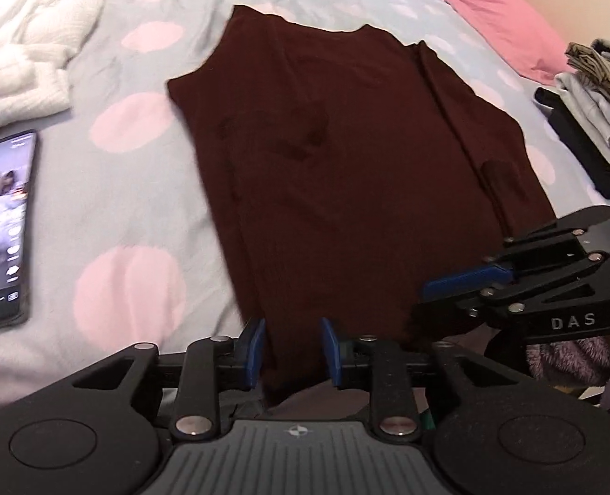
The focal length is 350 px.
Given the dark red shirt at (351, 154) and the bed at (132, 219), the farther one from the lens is the dark red shirt.
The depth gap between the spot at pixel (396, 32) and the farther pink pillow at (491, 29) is 22.2 centimetres.
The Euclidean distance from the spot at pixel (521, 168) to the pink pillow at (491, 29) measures 67.1 centimetres.
